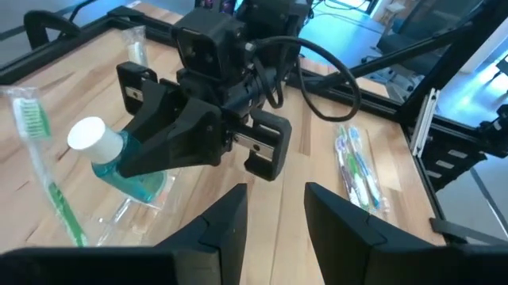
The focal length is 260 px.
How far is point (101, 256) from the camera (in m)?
0.034
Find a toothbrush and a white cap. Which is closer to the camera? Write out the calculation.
Toothbrush: at (353, 131), depth ~ 53.8 cm
White cap: at (92, 138), depth ~ 14.7 cm
Depths: 14.7 < 53.8
Closer: white cap
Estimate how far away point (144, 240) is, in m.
0.288
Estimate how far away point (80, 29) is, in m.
0.508
